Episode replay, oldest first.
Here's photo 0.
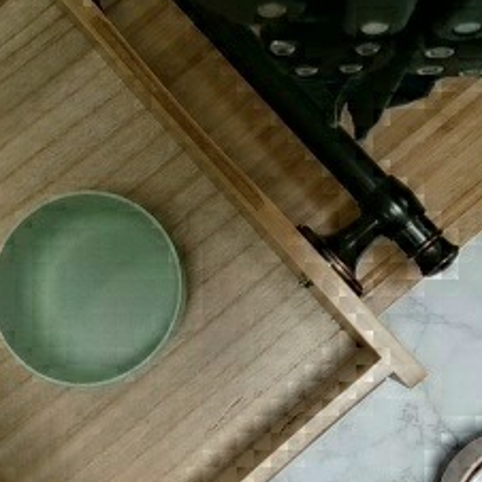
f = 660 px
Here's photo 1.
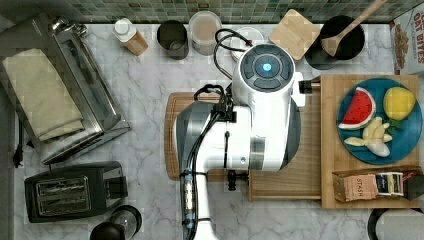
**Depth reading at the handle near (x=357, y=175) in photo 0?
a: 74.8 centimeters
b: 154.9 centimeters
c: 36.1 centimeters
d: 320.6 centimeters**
c

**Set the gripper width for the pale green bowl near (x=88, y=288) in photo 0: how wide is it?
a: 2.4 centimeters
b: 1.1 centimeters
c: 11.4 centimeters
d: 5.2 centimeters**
c

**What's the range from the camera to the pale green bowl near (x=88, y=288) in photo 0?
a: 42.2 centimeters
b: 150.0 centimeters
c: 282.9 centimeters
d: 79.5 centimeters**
a

